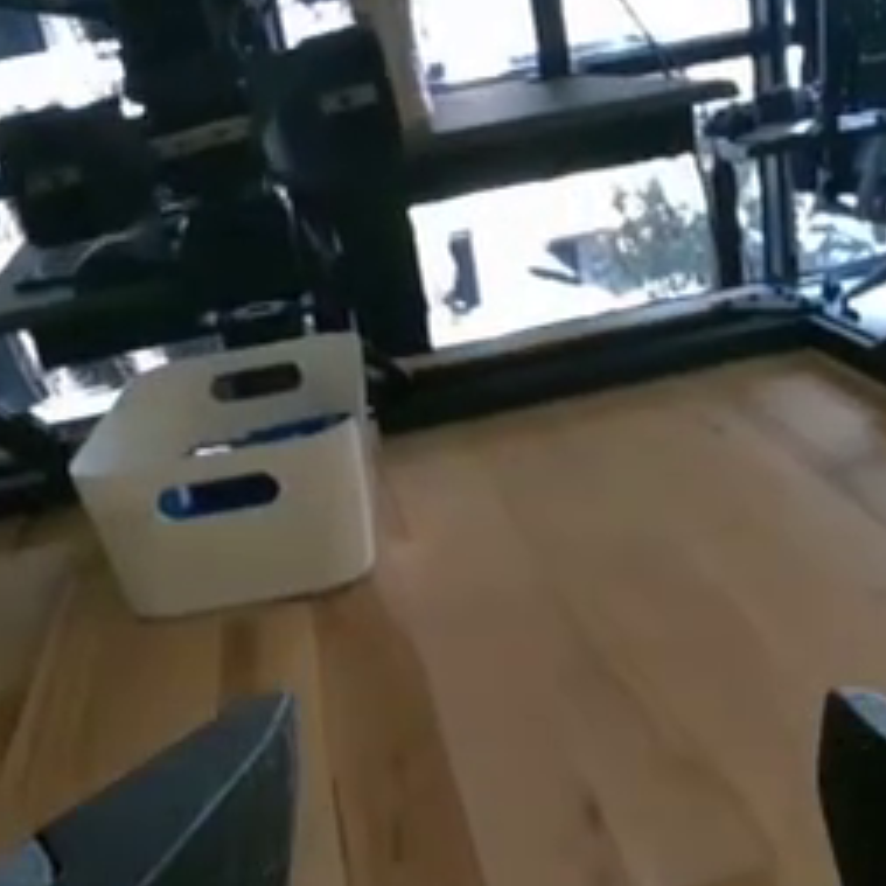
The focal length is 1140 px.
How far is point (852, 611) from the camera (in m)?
0.467
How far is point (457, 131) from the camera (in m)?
1.106
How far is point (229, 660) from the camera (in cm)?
51.3
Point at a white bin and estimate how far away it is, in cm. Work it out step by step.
Location: (225, 499)
Edges: (85, 506), (367, 454)
Size in pixels = √((367 - 85)² + (506 - 454)²) = 287 px
Real size ≈ 13.4 cm
Distance from the camera = focal length × real size / size in pixels = 1140 × 13.4 / 287 = 53.2 cm
